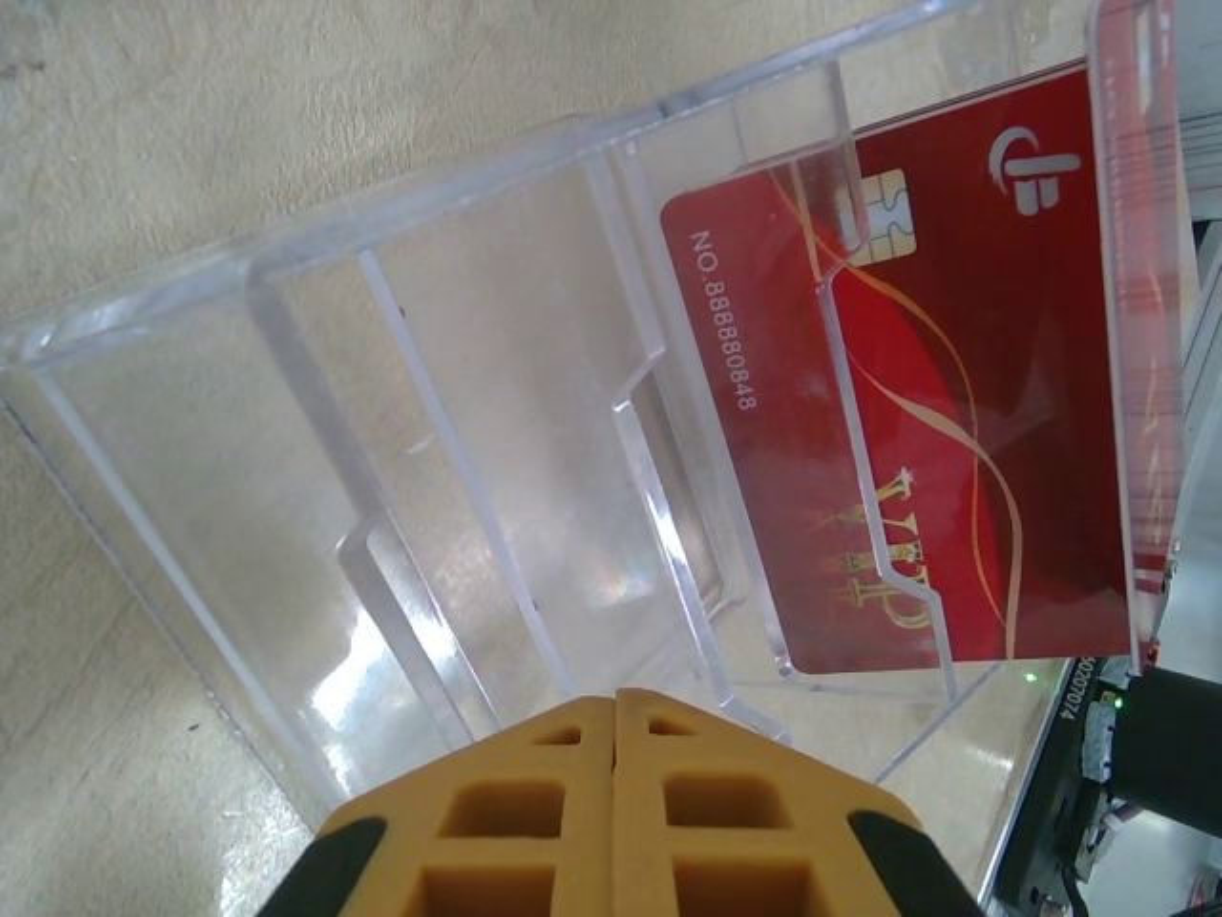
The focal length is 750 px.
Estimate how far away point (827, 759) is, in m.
0.207
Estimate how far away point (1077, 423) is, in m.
0.095
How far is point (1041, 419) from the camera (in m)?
0.096
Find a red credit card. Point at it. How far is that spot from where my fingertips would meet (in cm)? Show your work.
Where the fingertips would meet: at (609, 725), depth ≈ 9.4 cm
Red credit card: at (969, 300), depth ≈ 9.3 cm
Forward = object depth − fingertip depth = 9.3 − 9.4 = -0.1 cm
Right of the fingertips ≈ 4.5 cm
Down from the fingertips ≈ -5.3 cm
Straight-line distance = √(forward² + right² + down²) = √((-0.1)² + 4.5² + (-5.3)²) = 7.0 cm
